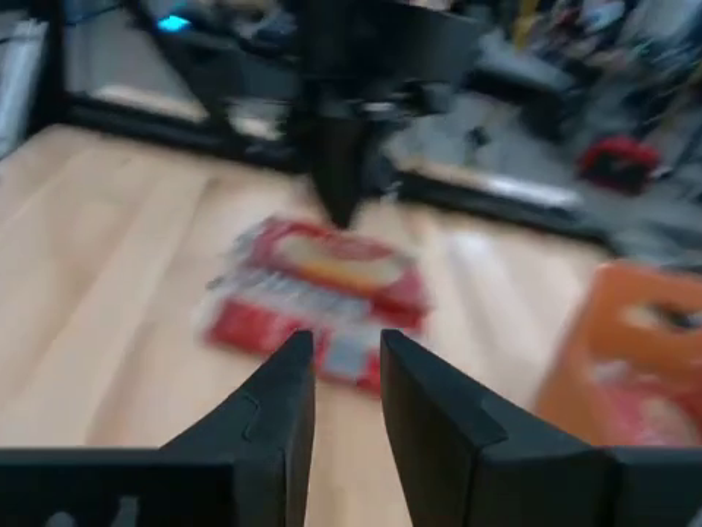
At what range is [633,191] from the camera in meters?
3.786

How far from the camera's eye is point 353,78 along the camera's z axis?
27.4cm

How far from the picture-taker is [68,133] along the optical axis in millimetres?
500

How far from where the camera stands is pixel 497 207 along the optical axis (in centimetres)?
64.5

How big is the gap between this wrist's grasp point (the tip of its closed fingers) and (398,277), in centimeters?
35.3

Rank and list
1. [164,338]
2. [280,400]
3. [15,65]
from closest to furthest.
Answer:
1. [280,400]
2. [164,338]
3. [15,65]

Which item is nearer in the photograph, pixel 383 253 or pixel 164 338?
pixel 164 338

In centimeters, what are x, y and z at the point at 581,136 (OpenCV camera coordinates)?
(192.9, -106.7, 416.1)

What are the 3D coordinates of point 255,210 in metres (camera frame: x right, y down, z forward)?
(-0.100, -0.056, 0.487)

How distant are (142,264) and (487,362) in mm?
291

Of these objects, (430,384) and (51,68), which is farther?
(51,68)

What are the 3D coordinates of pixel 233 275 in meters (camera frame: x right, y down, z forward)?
(-0.099, 0.010, 0.388)

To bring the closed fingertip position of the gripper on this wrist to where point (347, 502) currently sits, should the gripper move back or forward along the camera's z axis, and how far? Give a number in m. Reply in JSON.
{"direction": "forward", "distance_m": 0.149}

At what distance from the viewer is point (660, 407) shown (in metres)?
0.305

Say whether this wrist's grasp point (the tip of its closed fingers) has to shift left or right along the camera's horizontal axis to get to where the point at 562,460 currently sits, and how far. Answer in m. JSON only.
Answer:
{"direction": "right", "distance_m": 0.019}

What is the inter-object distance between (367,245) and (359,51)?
0.811 feet

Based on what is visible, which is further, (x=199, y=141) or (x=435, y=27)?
(x=199, y=141)

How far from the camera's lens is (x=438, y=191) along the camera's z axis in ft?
2.059

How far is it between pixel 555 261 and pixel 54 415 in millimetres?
541

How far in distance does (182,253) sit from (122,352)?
120 millimetres

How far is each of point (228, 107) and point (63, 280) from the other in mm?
299

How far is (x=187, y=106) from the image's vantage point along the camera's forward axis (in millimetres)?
620

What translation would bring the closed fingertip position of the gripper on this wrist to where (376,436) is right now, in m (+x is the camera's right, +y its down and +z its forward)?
(0.015, 0.090, 0.192)

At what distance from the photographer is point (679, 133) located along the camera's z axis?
3.964m

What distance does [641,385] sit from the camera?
32.5cm

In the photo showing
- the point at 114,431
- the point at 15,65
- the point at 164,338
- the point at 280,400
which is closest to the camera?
the point at 280,400

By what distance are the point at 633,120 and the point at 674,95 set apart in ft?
0.975
